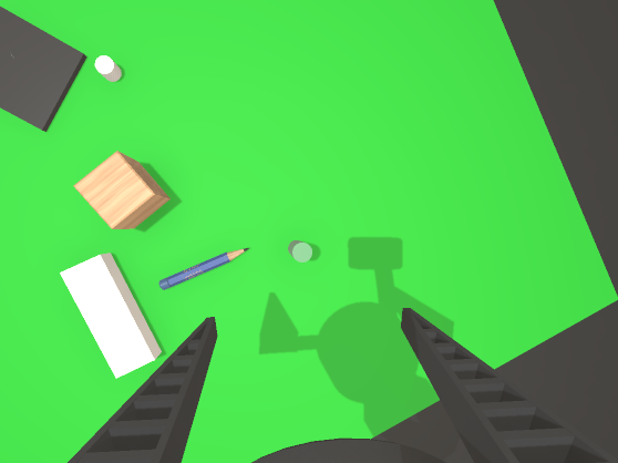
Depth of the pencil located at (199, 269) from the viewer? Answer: The depth is 28.4cm.
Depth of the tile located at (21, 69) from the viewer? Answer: The depth is 26.5cm.
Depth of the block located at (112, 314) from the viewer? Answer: The depth is 26.3cm.
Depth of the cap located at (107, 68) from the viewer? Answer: The depth is 26.7cm.
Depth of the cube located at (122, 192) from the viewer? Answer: The depth is 24.1cm.
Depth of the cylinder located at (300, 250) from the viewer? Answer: The depth is 25.6cm.
